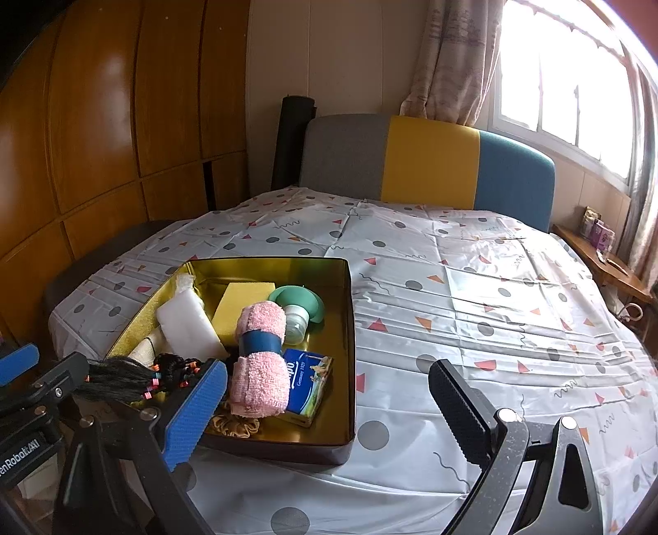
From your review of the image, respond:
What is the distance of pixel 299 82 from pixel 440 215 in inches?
41.01

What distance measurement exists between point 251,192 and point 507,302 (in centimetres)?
151.9

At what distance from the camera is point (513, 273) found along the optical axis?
0.460 m

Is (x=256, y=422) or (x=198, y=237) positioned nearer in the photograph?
(x=256, y=422)

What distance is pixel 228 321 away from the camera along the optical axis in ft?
0.935

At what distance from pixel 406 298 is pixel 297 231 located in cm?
32.0

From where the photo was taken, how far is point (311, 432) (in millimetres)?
207

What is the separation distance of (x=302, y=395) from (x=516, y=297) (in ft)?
1.450

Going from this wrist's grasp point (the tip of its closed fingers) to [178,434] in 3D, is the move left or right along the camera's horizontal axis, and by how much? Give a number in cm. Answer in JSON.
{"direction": "left", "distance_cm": 4.9}

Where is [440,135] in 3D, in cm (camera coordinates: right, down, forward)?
(44.2, -59.3, 78.8)

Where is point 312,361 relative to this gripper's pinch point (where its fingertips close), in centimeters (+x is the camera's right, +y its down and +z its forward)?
(-1.6, 3.7, 11.6)

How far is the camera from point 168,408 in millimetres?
65

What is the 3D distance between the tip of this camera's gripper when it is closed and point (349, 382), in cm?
9.4

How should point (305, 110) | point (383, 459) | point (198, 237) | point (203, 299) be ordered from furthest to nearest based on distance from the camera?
1. point (305, 110)
2. point (198, 237)
3. point (203, 299)
4. point (383, 459)

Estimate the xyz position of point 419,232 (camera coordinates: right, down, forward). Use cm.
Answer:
(24.4, -14.5, 62.6)

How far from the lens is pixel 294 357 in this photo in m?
0.249

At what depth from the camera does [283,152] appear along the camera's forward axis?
109.6cm

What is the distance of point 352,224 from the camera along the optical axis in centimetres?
61.7

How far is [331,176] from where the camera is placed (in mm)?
998

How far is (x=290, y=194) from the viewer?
0.878 m

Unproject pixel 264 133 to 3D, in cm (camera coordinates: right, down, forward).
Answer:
(-37.2, -91.1, 126.9)

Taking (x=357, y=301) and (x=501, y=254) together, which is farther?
(x=501, y=254)

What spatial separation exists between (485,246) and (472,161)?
46.1 centimetres

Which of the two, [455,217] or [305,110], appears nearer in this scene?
[455,217]

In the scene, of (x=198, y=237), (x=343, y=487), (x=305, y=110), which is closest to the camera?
(x=343, y=487)

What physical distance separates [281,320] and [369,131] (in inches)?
37.27

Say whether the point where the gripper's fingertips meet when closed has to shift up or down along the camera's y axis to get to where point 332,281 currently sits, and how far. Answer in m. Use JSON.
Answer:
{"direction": "up", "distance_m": 0.046}
